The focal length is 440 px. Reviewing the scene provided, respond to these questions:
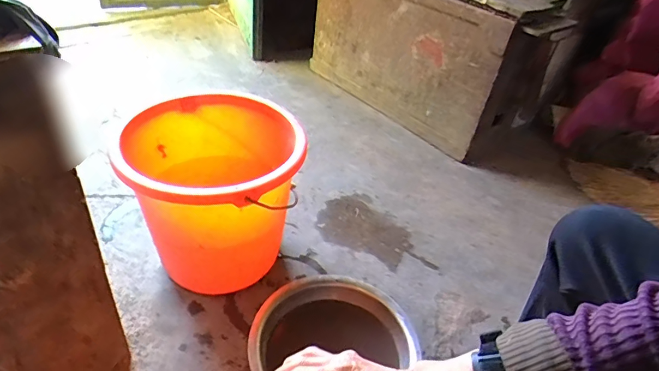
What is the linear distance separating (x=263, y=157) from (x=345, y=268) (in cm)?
30.6

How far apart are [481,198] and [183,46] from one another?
1.305m

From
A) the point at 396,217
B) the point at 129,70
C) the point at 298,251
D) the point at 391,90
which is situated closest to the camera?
the point at 298,251

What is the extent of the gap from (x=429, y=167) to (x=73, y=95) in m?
1.137

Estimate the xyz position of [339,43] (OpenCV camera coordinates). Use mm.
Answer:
(34, -504, 1558)

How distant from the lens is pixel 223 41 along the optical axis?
1.832 metres

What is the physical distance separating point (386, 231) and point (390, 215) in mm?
58

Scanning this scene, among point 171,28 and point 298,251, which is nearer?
point 298,251

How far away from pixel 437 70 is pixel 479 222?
47.2cm

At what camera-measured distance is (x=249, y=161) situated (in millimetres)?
968

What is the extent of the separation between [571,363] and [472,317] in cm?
59.2

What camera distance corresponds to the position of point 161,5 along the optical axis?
1980 millimetres

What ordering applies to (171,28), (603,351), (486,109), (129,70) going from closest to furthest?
(603,351) < (486,109) < (129,70) < (171,28)

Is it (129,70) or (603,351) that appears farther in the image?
(129,70)

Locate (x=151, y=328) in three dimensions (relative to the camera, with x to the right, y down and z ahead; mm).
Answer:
(-329, 264, 808)

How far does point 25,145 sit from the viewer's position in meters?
0.457

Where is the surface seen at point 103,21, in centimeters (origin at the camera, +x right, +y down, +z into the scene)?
(-92.5, -67.2, 179.4)

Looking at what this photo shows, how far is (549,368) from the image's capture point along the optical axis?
13.84 inches

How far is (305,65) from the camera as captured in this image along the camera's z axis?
1.737 m

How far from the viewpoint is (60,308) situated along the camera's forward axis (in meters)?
0.588

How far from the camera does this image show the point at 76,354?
2.120 feet

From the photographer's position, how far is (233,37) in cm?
185.6

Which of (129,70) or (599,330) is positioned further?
(129,70)
